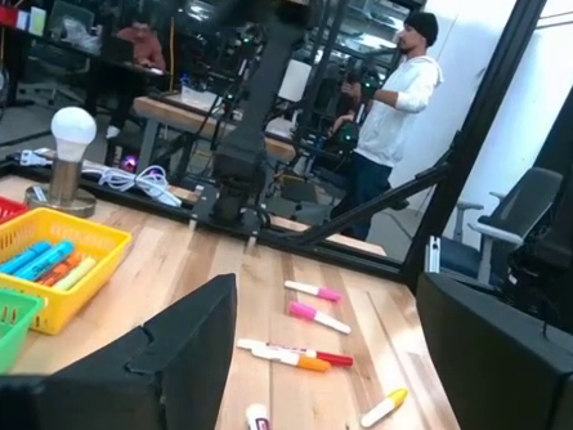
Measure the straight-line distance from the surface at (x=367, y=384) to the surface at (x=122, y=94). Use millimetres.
4120 millimetres
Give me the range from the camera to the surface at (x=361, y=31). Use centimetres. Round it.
390 centimetres
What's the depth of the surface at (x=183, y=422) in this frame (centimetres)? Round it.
7 centimetres
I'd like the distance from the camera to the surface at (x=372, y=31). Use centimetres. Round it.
390 centimetres
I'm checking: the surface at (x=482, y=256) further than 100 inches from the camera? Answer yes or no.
No
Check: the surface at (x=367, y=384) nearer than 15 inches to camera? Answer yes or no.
No
